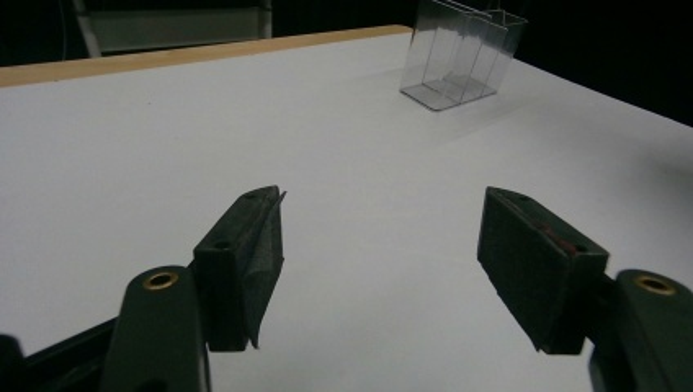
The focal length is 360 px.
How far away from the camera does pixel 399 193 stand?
0.894 ft

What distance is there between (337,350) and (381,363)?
0.022 m

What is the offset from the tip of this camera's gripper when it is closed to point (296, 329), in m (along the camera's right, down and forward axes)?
(-0.035, 0.059, 0.064)

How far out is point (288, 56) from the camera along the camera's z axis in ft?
1.500

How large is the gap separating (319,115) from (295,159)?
0.265 feet

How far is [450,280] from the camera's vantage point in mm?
215

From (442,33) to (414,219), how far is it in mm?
211

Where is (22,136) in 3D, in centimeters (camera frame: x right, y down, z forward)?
(-23.9, -4.4, 25.9)

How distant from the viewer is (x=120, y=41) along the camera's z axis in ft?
4.733

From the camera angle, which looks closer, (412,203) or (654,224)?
(412,203)

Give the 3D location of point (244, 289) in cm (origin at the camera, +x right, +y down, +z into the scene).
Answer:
(-2.1, 1.9, 7.2)

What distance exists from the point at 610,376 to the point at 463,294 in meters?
0.151

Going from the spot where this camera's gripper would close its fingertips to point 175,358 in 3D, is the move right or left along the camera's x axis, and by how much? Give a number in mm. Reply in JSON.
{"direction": "left", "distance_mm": 34}

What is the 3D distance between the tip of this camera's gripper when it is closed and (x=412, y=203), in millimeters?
157

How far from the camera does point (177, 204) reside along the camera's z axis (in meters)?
0.231

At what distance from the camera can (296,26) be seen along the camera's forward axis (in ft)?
5.758

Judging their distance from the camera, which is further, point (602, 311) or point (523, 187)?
point (523, 187)

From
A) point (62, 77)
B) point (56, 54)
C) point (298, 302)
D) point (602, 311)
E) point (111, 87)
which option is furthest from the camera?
point (56, 54)

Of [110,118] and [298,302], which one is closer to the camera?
[298,302]

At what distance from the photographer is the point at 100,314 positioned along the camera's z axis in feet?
0.553

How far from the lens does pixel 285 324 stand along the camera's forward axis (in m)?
0.179

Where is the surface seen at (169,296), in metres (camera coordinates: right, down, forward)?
(-0.032, 0.018, 0.063)

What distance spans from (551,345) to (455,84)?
34.8cm

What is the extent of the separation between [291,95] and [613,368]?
35.6cm

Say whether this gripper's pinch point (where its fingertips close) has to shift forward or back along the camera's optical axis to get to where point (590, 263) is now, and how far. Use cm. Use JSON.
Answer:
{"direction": "back", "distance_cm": 4.7}

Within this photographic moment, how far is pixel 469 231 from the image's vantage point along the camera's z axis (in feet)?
0.826

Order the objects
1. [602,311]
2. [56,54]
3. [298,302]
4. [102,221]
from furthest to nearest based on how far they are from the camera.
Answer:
1. [56,54]
2. [102,221]
3. [298,302]
4. [602,311]
